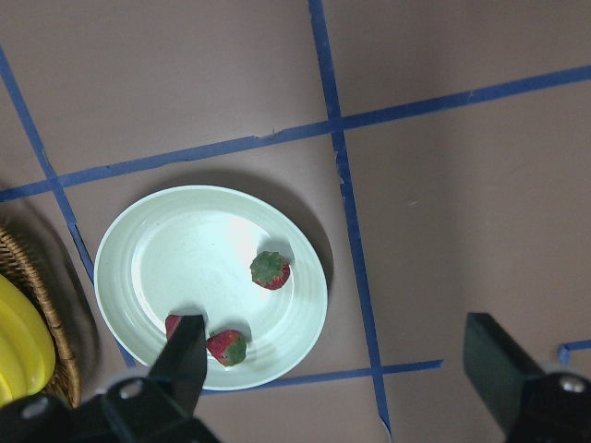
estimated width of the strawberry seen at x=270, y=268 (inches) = 1.2
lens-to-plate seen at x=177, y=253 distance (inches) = 14.4
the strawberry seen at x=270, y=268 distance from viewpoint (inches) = 13.4
